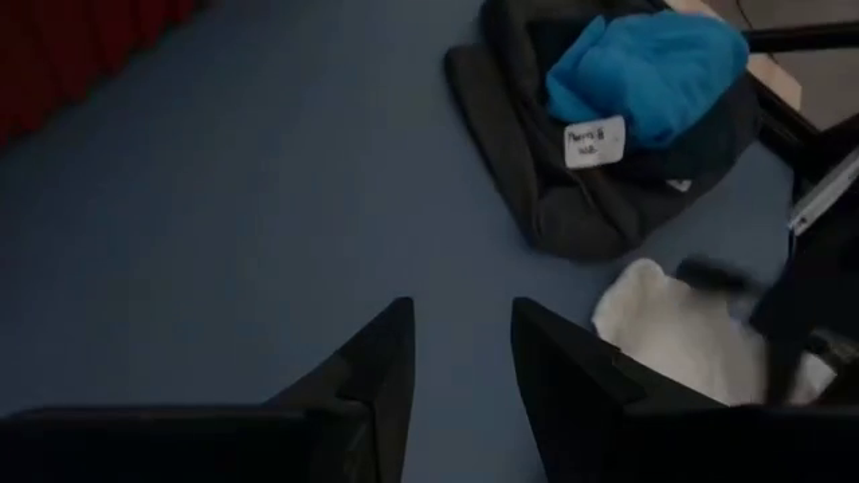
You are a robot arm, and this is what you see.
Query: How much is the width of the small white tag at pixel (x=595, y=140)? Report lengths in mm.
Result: 47
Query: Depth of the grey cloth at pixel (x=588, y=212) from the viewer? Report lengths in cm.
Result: 36.6
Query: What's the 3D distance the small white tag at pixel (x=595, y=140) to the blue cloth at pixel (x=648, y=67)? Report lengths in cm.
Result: 7.0
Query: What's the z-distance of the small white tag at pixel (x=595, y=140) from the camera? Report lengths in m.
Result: 0.361
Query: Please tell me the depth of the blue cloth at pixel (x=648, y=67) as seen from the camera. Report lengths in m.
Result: 0.350
